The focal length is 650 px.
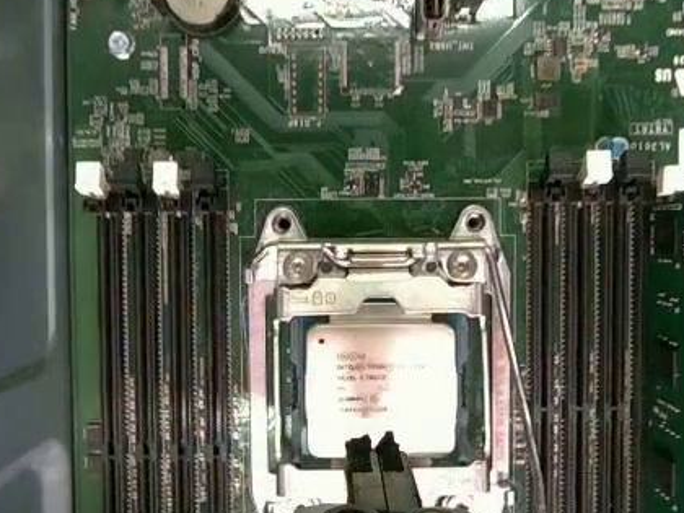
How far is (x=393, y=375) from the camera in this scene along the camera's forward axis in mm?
182

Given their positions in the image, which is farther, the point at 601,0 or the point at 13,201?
the point at 601,0

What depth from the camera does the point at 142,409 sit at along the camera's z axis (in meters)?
0.189

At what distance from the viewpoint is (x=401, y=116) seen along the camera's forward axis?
0.612 ft

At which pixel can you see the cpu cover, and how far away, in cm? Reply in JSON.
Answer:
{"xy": [377, 289], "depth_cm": 18.1}

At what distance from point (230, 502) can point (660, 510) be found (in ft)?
0.397

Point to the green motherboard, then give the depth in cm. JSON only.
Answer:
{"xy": [360, 92], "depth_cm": 18.6}

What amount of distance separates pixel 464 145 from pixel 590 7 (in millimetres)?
54

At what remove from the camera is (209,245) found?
0.607ft

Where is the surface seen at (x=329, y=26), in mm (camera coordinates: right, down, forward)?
(-3, -66, 186)

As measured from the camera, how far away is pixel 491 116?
7.31 inches

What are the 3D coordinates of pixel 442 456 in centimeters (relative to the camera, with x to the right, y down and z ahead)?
(2.9, 5.7, 18.4)

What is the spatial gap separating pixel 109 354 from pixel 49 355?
0.016 meters

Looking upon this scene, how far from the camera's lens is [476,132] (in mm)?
187

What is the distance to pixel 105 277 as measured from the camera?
18.6cm

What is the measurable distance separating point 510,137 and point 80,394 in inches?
5.75

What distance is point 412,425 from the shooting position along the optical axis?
0.183 meters
